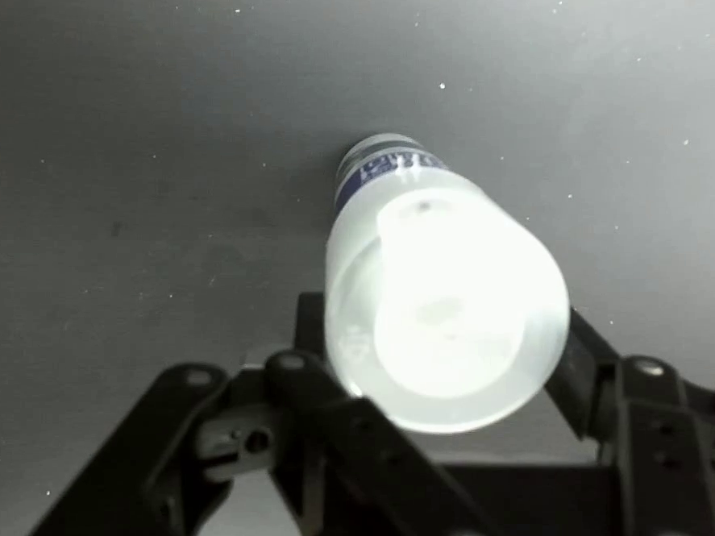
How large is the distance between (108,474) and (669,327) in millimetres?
388

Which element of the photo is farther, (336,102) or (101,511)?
(336,102)

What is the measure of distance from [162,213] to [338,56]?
142 millimetres

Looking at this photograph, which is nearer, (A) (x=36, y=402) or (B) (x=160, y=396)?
(B) (x=160, y=396)

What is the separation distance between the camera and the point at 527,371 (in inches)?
5.56

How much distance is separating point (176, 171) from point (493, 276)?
10.47 inches

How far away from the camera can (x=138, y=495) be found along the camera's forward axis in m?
0.08

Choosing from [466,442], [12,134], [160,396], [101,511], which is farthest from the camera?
[466,442]

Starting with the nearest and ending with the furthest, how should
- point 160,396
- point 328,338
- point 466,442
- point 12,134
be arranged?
point 160,396, point 328,338, point 12,134, point 466,442

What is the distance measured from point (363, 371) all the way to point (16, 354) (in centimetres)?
34.1

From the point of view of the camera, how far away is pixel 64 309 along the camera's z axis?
1.239ft

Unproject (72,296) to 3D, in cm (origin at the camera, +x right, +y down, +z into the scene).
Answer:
(-18.5, 1.8, 37.5)

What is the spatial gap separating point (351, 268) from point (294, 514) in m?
0.05

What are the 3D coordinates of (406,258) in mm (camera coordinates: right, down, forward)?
(11, -2, 131)

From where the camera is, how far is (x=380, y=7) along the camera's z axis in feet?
1.07

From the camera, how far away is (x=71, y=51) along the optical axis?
32.8 cm

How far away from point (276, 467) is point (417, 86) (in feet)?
0.88

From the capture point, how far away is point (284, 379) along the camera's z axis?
0.378 ft

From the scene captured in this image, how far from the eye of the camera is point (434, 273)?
13.1 centimetres

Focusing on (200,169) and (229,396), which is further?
(200,169)

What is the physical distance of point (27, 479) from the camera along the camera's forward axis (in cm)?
41.8

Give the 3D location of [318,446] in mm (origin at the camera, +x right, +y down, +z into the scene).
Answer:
(-6, 29, 95)

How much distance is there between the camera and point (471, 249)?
5.18 inches
